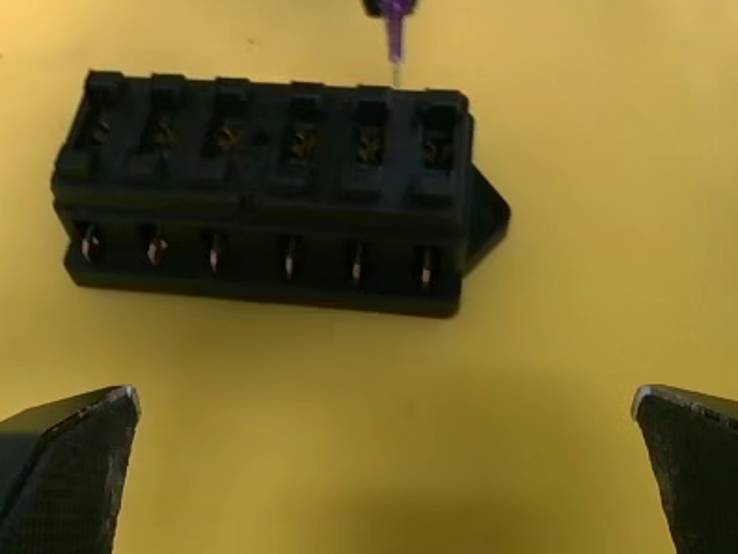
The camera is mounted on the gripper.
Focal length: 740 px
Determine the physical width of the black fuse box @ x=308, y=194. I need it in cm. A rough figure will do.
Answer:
Approx. 5 centimeters
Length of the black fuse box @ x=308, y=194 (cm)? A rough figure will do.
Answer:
Approx. 10 centimeters
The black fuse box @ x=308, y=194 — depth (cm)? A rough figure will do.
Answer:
Approx. 15 centimeters
